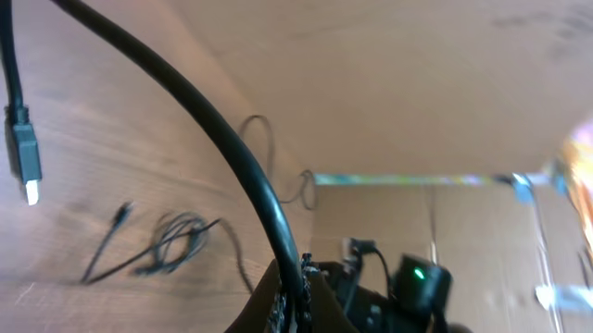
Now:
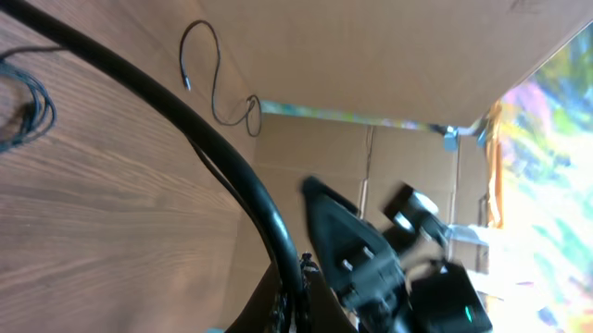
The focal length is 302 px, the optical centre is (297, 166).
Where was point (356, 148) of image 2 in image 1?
[417, 210]
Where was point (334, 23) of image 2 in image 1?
[374, 99]
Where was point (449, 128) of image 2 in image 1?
[519, 178]
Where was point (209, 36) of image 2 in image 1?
[263, 127]
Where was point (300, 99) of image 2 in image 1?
[352, 168]
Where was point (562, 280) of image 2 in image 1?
out of view
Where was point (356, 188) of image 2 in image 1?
[424, 252]
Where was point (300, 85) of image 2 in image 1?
[350, 156]
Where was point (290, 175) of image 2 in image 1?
hidden
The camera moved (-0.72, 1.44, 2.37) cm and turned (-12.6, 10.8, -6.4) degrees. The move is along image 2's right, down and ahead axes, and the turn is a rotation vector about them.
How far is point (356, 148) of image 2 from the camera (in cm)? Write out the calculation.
Same point in image 1: (417, 210)
Lens distortion: small
Corrected for the turn = (417, 210) rotated by (12.6, -10.8, 6.4) degrees = (352, 152)
Shift in x = 352 - 356 = -4 px, too small to triangulate
Depth by eye ≈ 111.5 cm
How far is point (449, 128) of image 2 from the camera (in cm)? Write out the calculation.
Same point in image 1: (519, 178)
Lens distortion: small
Corrected for the turn = (519, 178) rotated by (12.6, -10.8, 6.4) degrees = (443, 133)
Shift in x = 443 - 449 = -6 px, too small to triangulate
Depth by eye ≈ 107.8 cm
